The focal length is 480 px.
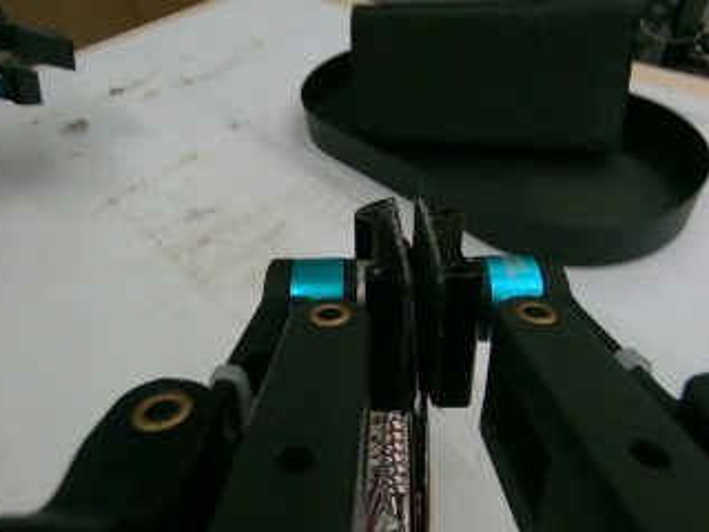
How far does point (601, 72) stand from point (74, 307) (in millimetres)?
352

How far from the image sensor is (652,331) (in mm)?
226

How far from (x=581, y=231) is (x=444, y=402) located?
181mm

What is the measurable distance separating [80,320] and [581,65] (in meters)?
0.34

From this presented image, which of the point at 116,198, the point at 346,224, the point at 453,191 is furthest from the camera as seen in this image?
the point at 116,198

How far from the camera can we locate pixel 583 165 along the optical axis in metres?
0.32

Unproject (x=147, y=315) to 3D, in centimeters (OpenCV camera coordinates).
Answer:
(-11.6, 2.8, 27.1)

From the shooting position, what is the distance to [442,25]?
0.32 m

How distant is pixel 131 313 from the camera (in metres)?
0.28

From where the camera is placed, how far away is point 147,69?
52.2cm

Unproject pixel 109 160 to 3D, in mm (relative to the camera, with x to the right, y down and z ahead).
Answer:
(-200, -86, 397)

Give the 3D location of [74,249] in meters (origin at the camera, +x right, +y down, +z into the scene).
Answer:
(-0.185, -0.011, 0.321)

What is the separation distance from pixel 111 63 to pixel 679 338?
59.9 cm

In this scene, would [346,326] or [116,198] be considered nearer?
[346,326]

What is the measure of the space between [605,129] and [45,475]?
36.2 centimetres

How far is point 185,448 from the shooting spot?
0.05m

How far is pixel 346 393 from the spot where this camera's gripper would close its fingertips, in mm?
55

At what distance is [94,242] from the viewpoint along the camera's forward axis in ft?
1.06

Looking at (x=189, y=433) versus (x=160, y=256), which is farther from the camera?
(x=160, y=256)

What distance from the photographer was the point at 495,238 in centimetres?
27.0

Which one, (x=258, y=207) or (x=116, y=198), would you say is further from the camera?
(x=116, y=198)

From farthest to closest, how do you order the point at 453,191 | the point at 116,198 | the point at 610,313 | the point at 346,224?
1. the point at 116,198
2. the point at 346,224
3. the point at 453,191
4. the point at 610,313

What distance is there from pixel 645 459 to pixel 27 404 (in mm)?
275

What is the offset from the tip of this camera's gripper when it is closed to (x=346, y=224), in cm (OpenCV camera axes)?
(-1.6, -3.2, 19.3)

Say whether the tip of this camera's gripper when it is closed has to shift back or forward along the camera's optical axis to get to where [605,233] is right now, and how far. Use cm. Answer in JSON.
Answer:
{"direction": "forward", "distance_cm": 12.6}

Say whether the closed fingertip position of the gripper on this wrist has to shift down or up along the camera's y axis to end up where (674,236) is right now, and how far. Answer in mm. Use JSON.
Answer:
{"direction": "up", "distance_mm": 23}

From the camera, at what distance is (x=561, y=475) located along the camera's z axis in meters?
0.06
